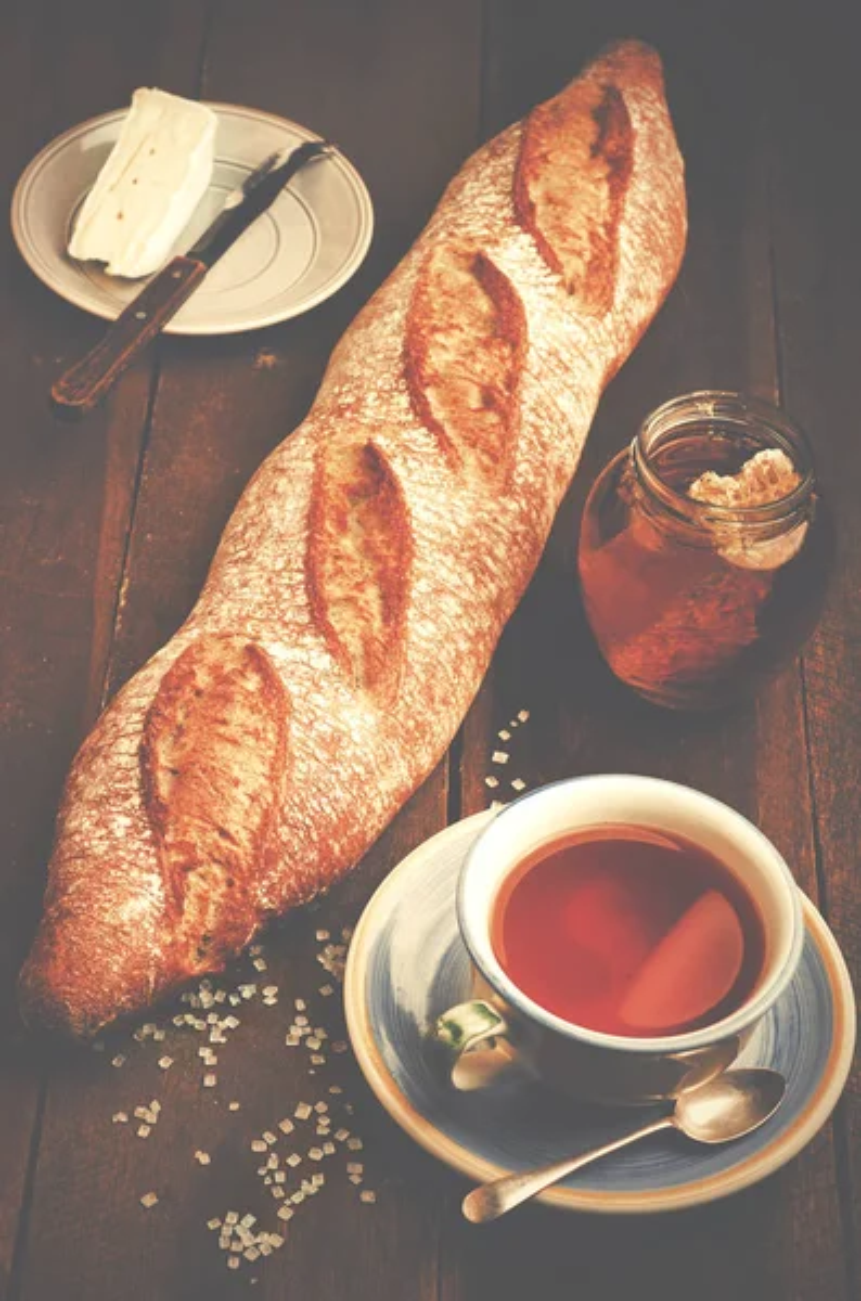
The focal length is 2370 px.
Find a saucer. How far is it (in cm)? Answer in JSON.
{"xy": [541, 1117], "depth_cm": 67.8}
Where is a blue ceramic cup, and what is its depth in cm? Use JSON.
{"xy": [580, 1048], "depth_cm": 63.9}
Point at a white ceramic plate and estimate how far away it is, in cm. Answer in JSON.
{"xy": [259, 256], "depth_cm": 94.9}
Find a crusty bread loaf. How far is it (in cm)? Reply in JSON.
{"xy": [369, 556], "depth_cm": 79.3}
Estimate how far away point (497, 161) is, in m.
0.93
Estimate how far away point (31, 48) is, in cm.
104.6
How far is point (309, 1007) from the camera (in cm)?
73.9
